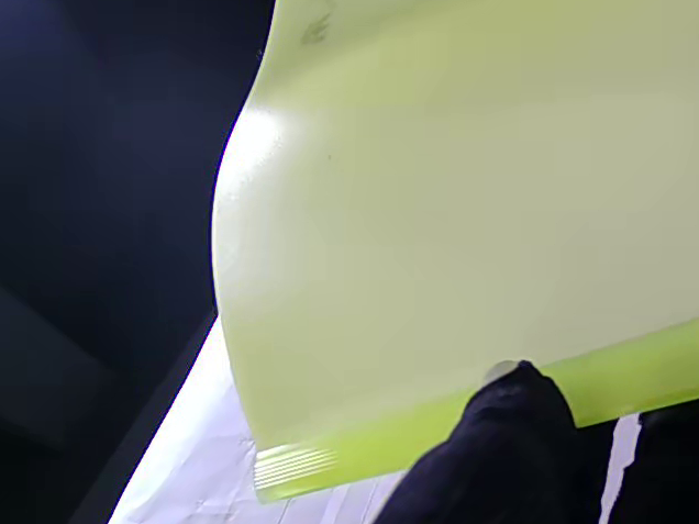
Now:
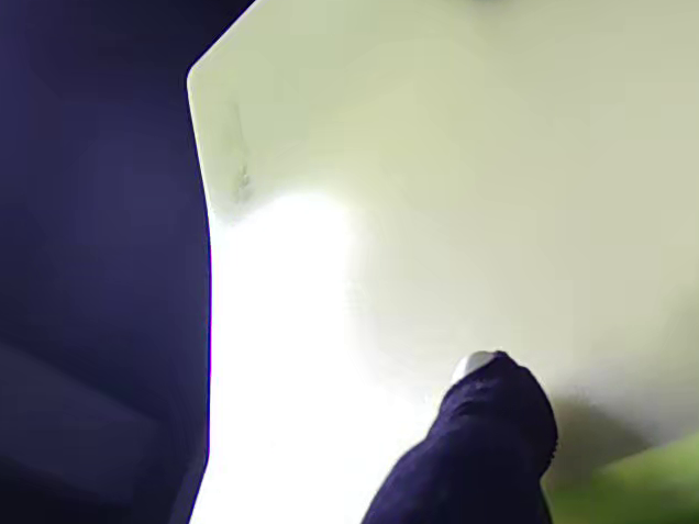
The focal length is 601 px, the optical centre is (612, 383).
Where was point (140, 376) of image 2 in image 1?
[104, 321]
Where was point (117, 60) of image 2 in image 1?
[150, 13]
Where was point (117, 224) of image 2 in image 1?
[114, 168]
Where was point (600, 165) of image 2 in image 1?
[602, 162]
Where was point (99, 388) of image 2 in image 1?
[60, 325]
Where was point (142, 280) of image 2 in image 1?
[128, 227]
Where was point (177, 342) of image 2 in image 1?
[150, 294]
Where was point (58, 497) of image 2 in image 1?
out of view
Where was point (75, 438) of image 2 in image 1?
[23, 371]
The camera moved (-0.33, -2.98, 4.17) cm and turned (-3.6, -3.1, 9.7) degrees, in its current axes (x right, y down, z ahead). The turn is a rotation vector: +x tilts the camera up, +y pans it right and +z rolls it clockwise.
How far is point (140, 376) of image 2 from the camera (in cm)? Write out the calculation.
Same point in image 1: (104, 321)
Lens distortion: small
Without the rotation = (104, 321) rotated by (3.6, 3.1, -9.7) degrees = (149, 367)
Parallax in x = 149 - 140 = 9 px, too small to triangulate
Estimated depth ≈ 204.2 cm
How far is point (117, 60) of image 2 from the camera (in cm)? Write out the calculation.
Same point in image 1: (150, 13)
Lens distortion: too large to triangulate
Estimated depth ≈ 205.0 cm
